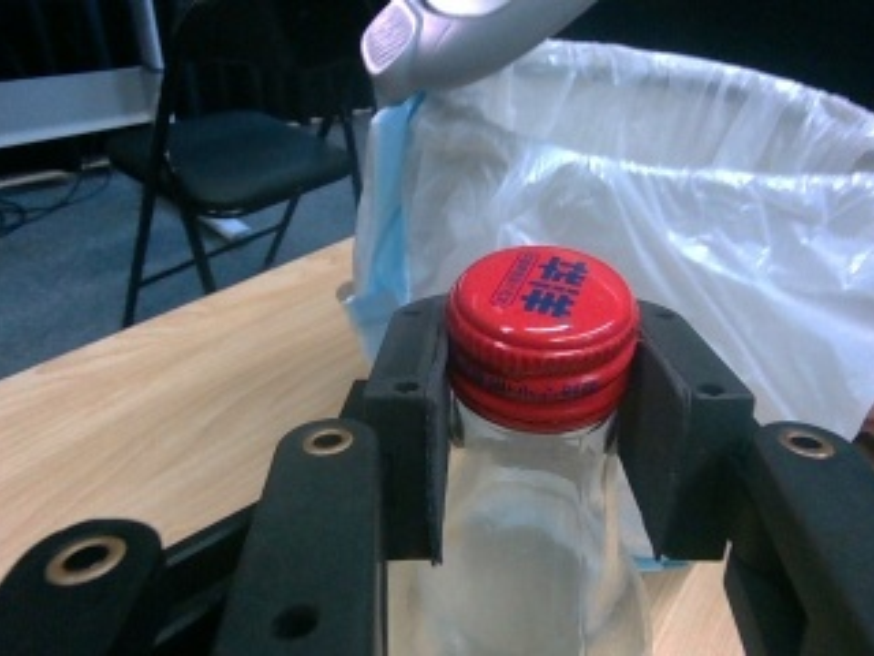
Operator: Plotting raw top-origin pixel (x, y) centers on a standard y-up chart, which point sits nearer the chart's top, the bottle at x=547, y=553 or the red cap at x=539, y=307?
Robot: The bottle.
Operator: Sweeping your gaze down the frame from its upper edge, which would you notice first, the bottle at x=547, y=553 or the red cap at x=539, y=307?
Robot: The red cap.
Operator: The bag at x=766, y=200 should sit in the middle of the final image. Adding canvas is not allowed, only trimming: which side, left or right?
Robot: Left.
